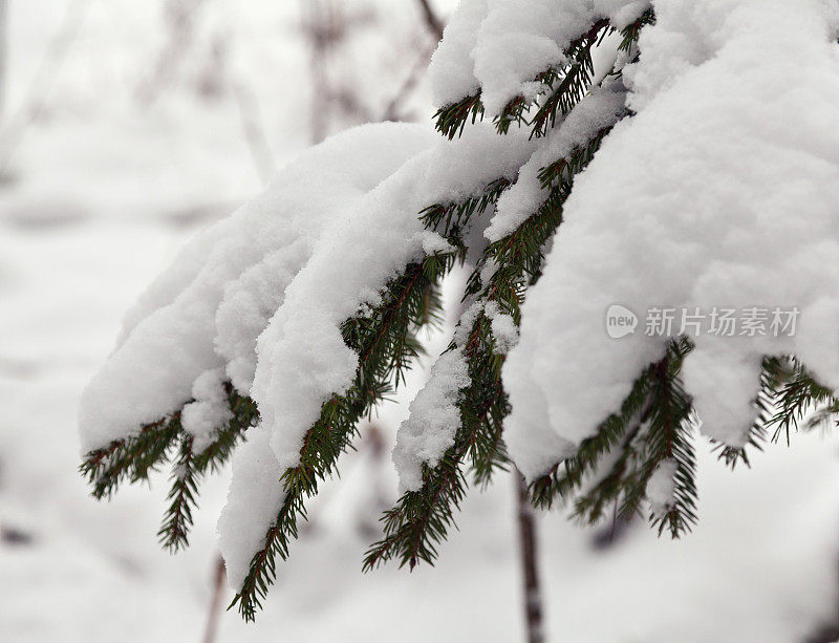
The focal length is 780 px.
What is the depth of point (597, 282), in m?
0.390
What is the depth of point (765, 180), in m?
0.382
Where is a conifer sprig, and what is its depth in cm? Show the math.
Location: (344, 412)
Edge pixels: (240, 611), (435, 255)
Apparent span = √((435 - 240)² + (611 - 255)²) = 406 px
True span ≈ 26.0 cm
Depth = focal length × true span / apparent span = 780 × 26.0 / 406 = 50.0 cm
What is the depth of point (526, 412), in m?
0.387
